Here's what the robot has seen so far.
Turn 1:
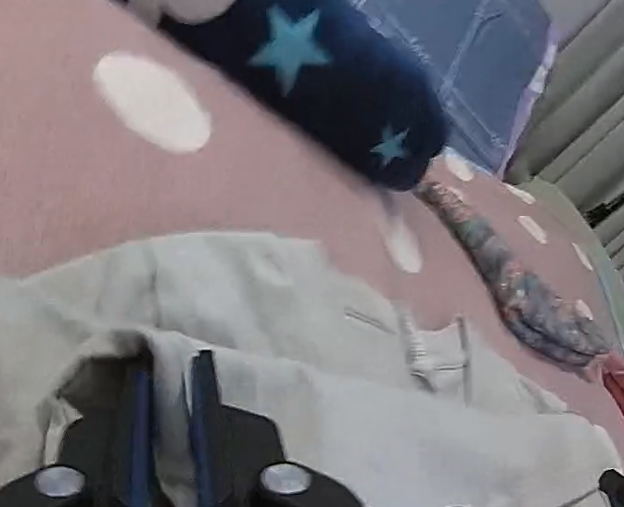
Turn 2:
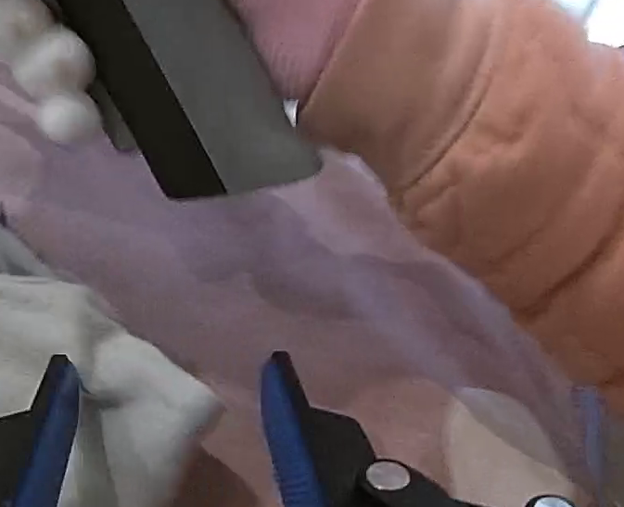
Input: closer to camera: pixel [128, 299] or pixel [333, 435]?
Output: pixel [333, 435]
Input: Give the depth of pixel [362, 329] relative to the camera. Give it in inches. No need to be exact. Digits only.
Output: 8
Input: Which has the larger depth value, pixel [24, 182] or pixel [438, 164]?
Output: pixel [24, 182]
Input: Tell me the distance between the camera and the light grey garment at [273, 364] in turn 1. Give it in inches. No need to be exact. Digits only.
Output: 7
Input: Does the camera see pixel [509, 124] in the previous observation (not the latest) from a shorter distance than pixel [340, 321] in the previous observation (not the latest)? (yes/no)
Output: No
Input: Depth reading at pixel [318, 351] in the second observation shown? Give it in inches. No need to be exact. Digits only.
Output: 8
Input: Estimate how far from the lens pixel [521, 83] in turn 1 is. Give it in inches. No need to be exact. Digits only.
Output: 53
